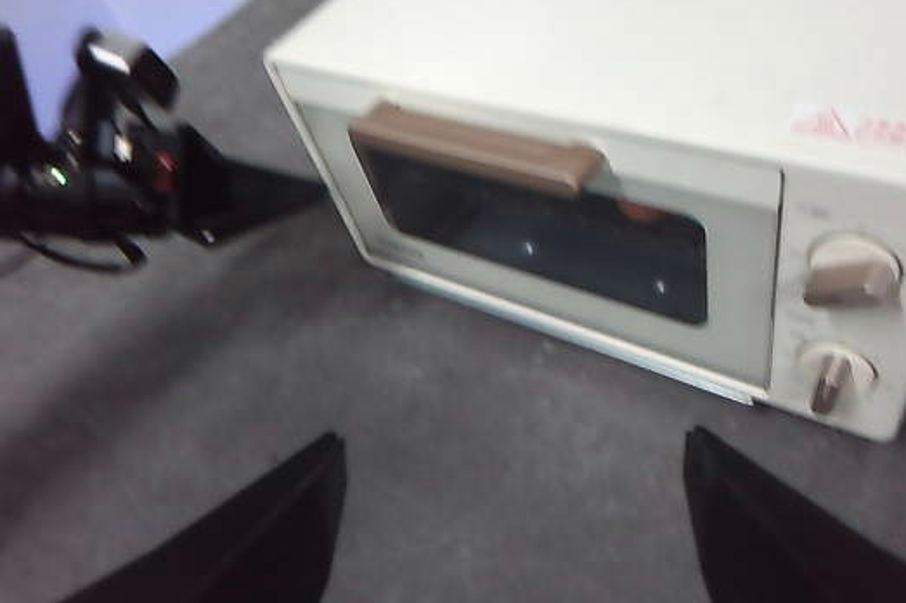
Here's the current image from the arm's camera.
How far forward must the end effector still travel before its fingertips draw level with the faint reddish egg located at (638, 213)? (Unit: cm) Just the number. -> 26.3
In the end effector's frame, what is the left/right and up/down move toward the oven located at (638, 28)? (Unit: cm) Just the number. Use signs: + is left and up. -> [-6.2, 4.3]
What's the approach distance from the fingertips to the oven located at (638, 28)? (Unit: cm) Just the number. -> 29.8
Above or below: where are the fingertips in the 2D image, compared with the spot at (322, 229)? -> below
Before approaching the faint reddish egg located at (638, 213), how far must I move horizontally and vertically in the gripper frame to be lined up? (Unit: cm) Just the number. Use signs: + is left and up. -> [-6.1, -4.2]
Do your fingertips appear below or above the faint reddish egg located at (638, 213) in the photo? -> below
